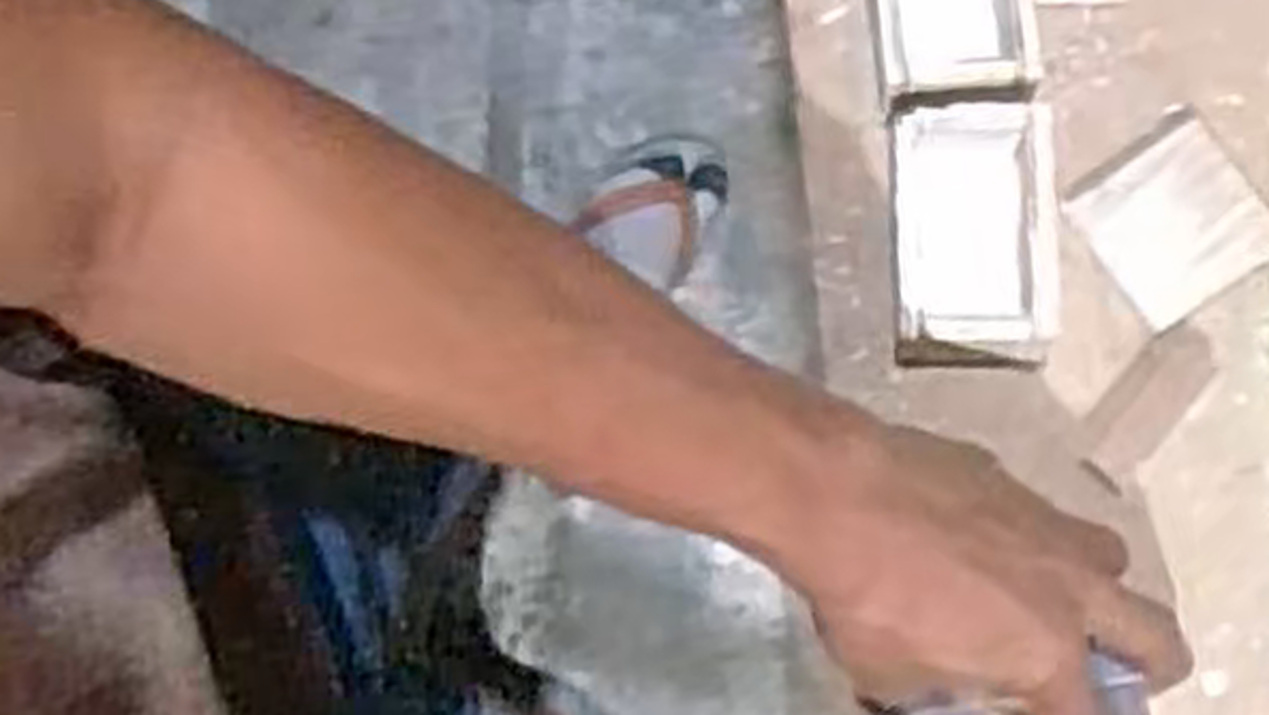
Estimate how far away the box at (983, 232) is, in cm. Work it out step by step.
Opposite edges: (969, 101), (979, 364)
Actual size ~ 9.8 cm
Size in pixels = sqrt((979 - 969)**2 + (364 - 101)**2) = 263 px
Focal length ~ 1680 px
Distance = focal length * actual size / size in pixels = 1680 * 9.8 / 263 = 62.6 cm
